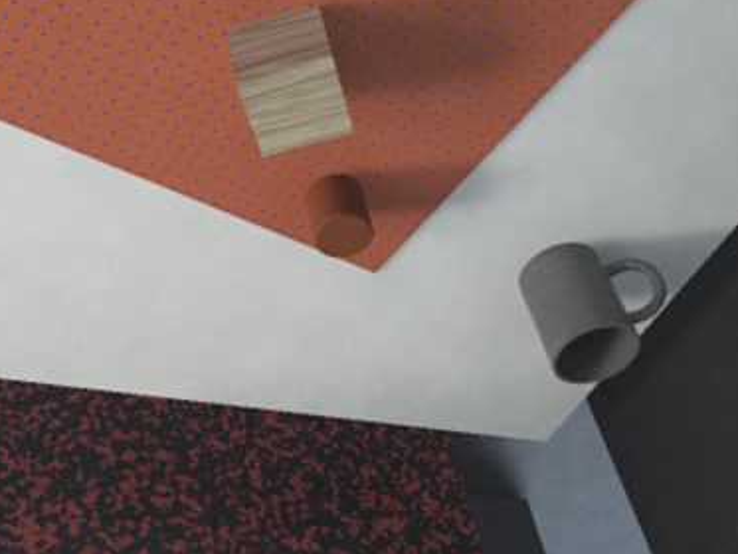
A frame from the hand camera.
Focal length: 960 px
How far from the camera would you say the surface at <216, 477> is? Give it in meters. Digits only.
0.981
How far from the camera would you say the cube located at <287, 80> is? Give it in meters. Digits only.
0.534
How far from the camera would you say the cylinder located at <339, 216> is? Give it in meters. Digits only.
0.632
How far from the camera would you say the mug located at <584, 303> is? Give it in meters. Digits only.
0.716
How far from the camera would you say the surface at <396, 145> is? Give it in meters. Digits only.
0.654
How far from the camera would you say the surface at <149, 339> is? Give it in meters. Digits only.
0.752
